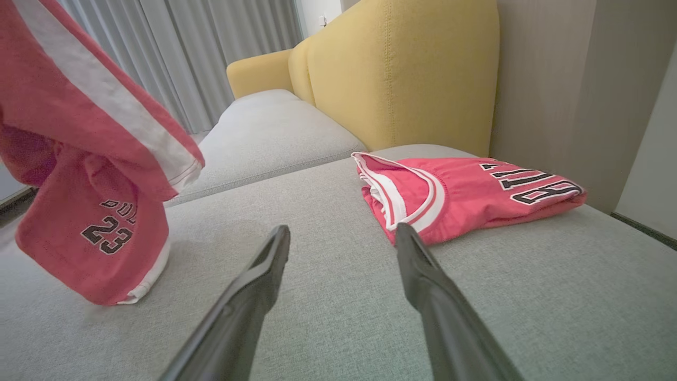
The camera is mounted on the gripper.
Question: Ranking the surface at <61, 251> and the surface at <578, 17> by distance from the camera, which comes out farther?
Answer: The surface at <578, 17> is further.

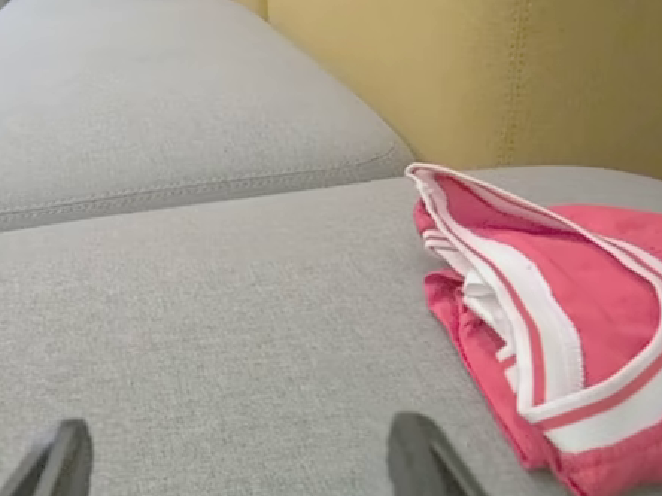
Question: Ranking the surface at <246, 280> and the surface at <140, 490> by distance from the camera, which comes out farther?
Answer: The surface at <246, 280> is further.

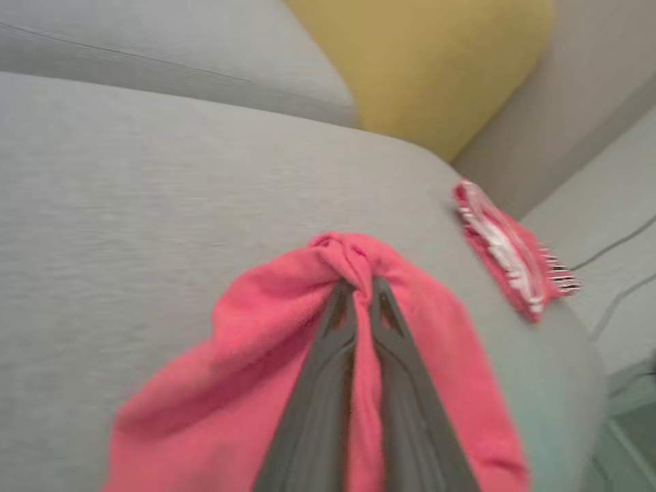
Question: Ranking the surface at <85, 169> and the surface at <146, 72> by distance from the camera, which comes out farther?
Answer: The surface at <146, 72> is further.

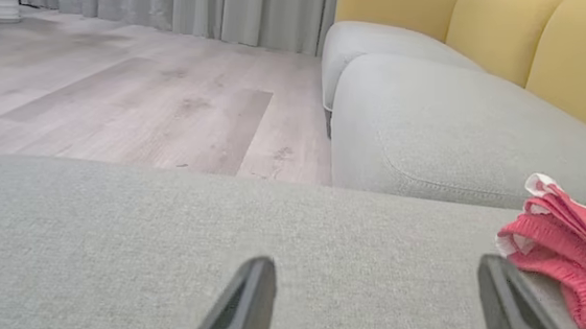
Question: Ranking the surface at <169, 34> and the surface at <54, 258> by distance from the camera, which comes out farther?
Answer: The surface at <169, 34> is further.

